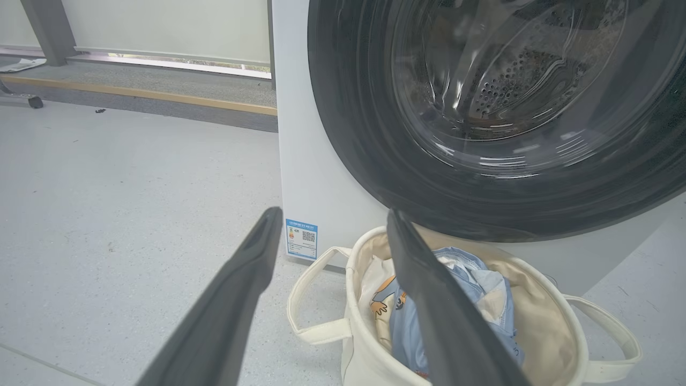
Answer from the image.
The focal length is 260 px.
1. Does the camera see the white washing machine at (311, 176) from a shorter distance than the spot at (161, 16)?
Yes
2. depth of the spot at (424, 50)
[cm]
About 33.0 centimetres
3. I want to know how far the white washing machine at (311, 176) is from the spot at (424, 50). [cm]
About 25.4 centimetres
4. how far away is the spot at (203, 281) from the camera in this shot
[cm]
About 56.5 centimetres
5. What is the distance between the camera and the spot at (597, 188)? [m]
About 0.317 metres
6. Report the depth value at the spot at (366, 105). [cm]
About 35.0 centimetres
